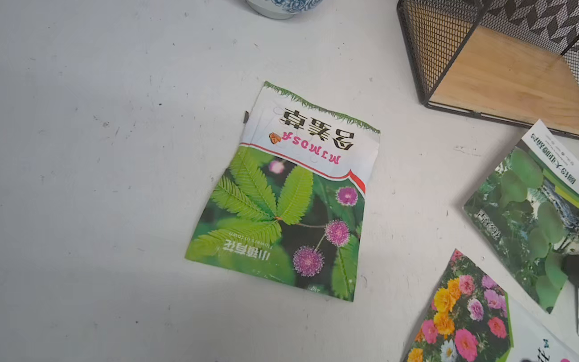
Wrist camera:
> Please report the distance between the lens and the spot at 29,21.
25.4cm.
> Please report the distance between the lens and the spot at 367,27.
34.5cm.
> Please report the distance between the lens and the spot at 511,275.
22.3cm.
> Please report the distance between the lens and the spot at 174,269.
18.8cm.
> Please report the distance between the lens and the spot at 516,314.
20.6cm.
> Please report the distance between the lens and the spot at 206,114.
24.3cm.
> If you measured straight from the spot at 511,275 to the spot at 516,314 with a ruler, what would you get?
3.2cm.
> Depth to the spot at 513,265, please.
22.6cm.
